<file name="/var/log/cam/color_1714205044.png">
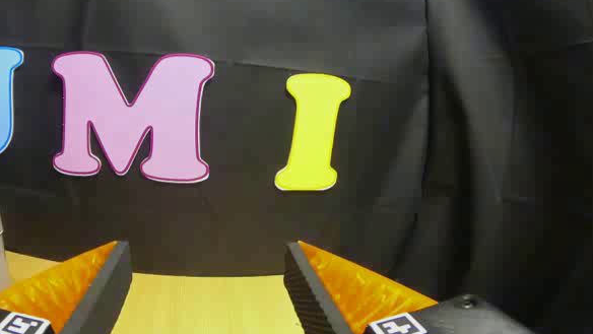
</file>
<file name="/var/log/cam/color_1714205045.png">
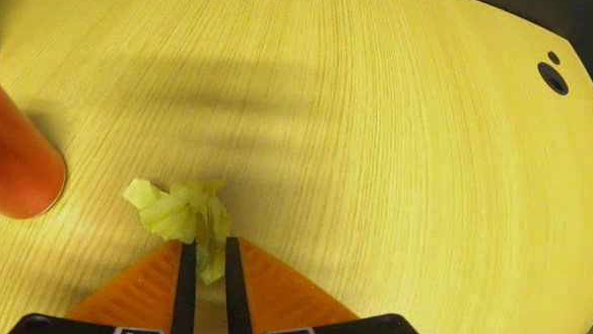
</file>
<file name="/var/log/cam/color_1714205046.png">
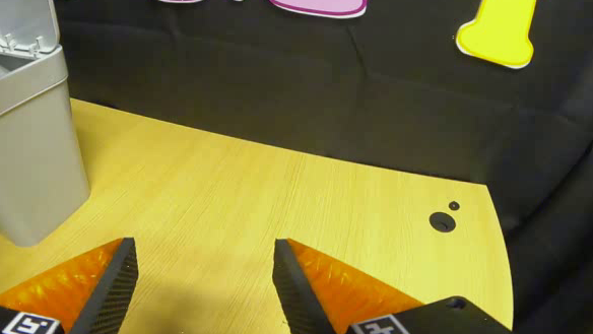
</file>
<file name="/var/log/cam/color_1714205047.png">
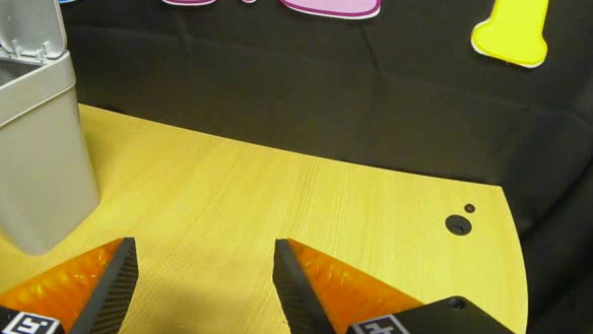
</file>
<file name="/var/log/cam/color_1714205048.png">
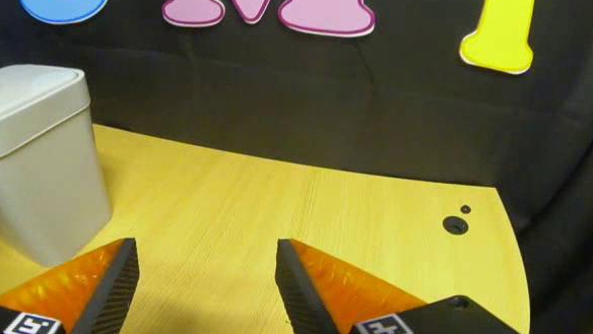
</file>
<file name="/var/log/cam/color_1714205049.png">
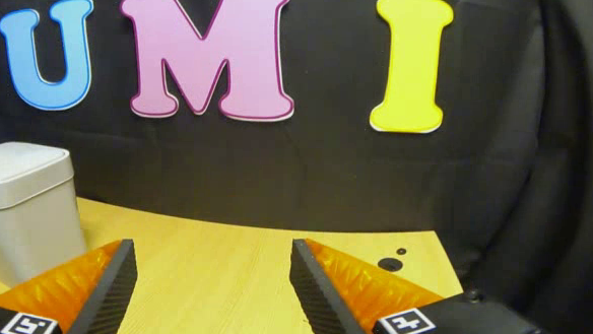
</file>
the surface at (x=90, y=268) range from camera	11.1 centimetres.
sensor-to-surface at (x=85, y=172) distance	74.7 centimetres.
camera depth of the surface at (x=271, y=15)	56.8 centimetres.
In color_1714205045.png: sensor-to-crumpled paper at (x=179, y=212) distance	15.9 centimetres.
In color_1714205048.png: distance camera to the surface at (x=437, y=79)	52.6 centimetres.
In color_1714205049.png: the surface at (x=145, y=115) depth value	66.5 centimetres.
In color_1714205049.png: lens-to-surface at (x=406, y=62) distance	61.1 centimetres.
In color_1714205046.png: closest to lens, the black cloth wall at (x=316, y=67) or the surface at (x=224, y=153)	The black cloth wall at (x=316, y=67).
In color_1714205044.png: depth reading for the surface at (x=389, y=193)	91.8 centimetres.
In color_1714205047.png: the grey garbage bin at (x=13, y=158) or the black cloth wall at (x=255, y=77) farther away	The black cloth wall.
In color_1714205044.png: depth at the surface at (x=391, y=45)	83.4 centimetres.
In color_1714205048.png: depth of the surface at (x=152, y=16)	49.3 centimetres.
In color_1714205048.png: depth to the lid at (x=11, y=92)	26.8 centimetres.
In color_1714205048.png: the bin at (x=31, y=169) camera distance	29.6 centimetres.
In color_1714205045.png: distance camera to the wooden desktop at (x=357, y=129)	23.7 centimetres.
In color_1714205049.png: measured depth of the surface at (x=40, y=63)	59.0 centimetres.
